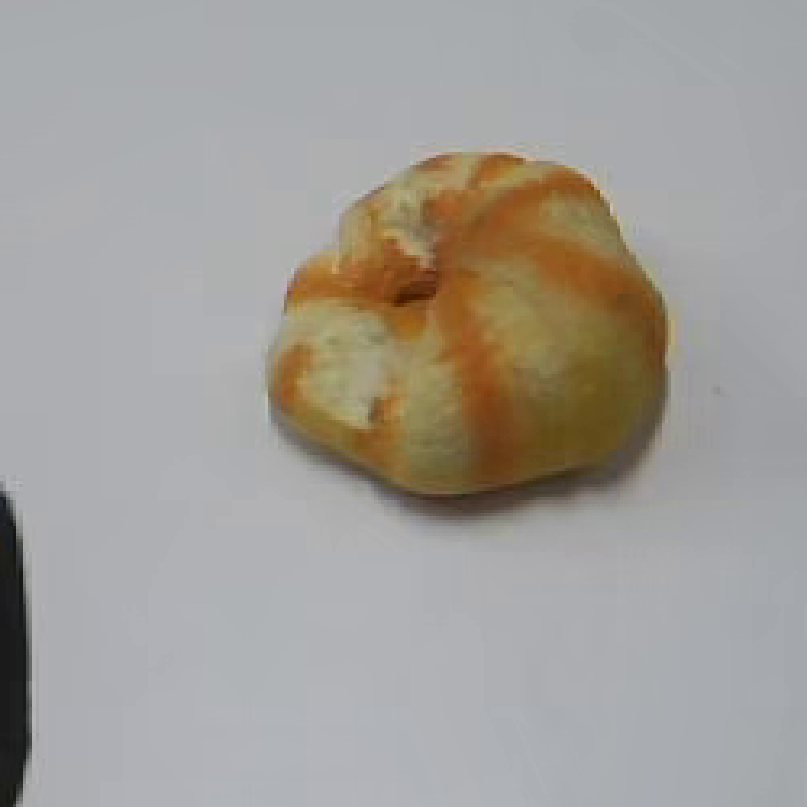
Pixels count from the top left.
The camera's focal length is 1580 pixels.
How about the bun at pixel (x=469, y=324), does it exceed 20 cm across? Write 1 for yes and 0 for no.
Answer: 0
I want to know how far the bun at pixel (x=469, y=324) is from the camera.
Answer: 401 mm
